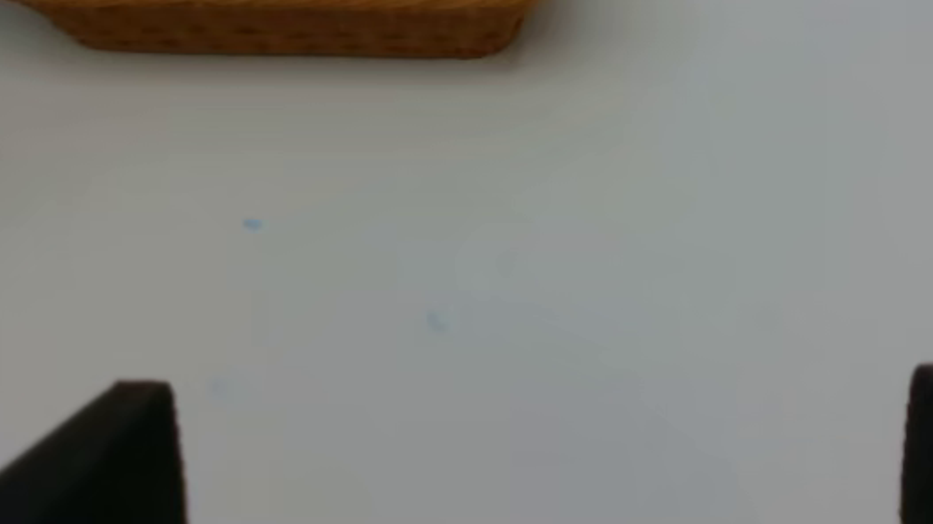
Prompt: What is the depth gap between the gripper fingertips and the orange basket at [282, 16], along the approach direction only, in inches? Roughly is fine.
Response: 16

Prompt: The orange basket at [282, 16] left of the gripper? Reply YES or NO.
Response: YES

